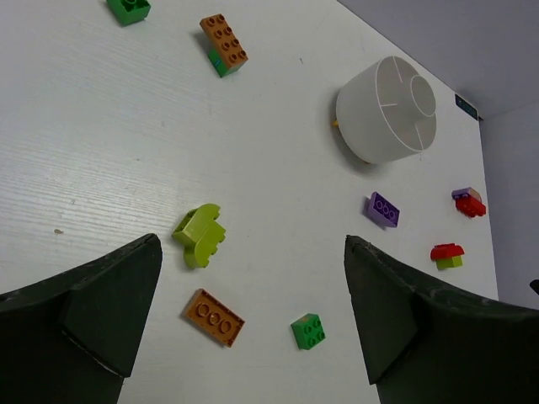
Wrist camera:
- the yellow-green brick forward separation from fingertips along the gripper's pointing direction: 104 millimetres
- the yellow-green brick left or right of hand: Left
